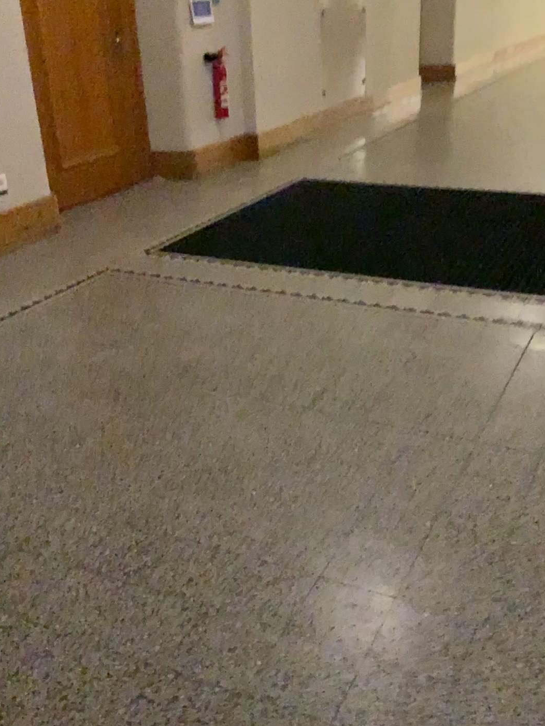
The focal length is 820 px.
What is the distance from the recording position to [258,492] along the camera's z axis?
2.40 meters

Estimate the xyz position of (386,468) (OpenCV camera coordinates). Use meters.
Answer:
(0.34, 0.32, 2.46)

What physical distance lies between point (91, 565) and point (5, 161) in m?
3.19

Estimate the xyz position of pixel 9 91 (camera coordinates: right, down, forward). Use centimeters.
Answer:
(-146, -151, 463)

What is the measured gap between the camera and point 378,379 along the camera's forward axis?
3010mm

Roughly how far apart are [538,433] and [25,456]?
1625mm

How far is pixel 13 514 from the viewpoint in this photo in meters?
2.33

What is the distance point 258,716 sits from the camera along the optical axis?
1.65 metres

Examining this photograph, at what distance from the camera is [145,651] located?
1.84 m

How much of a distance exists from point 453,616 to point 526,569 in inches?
10.2

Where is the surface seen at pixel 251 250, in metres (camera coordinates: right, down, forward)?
(-0.12, -0.61, 4.45)

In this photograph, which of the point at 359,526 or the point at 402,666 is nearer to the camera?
the point at 402,666

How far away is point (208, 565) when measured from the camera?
210 centimetres

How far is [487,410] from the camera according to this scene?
2757mm

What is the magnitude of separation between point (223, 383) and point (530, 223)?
2496 millimetres

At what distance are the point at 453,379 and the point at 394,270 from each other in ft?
4.05

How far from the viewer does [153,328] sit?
3.55 metres

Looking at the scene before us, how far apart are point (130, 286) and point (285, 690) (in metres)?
2.67

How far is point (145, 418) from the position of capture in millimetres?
2822
